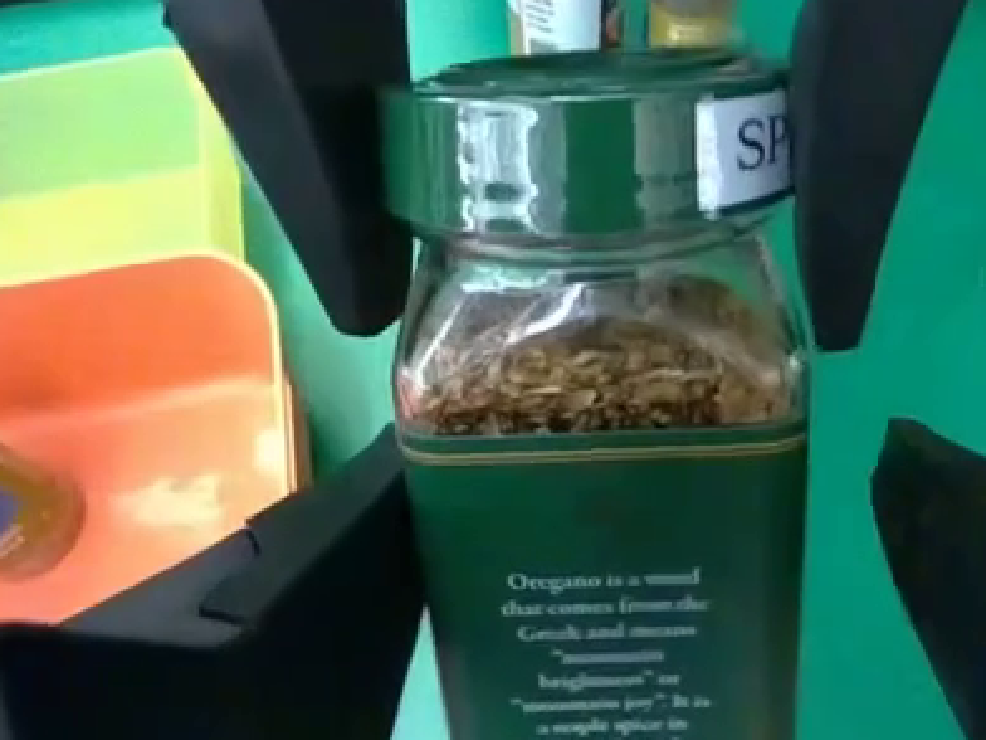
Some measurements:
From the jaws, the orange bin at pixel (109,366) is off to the left as seen in the photo.
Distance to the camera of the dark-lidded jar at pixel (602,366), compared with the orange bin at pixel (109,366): closer.
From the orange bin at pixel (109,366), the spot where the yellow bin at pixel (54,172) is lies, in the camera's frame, 6.5 centimeters to the left, 9.2 centimeters up and 6.4 centimeters forward.
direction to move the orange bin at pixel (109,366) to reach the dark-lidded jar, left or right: right
